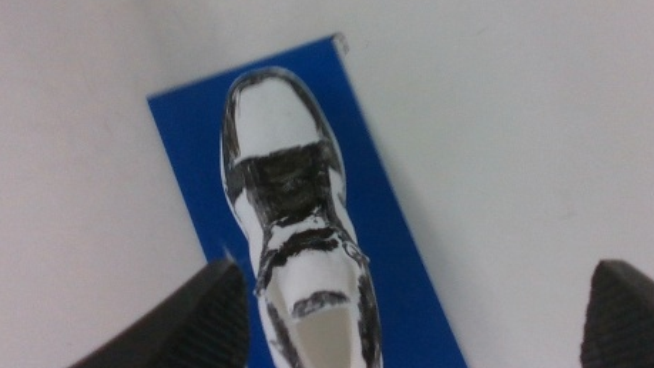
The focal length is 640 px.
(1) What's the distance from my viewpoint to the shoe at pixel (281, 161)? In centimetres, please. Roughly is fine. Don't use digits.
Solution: twenty-six centimetres
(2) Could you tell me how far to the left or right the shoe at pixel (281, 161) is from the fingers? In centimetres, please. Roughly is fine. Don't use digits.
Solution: left by five centimetres
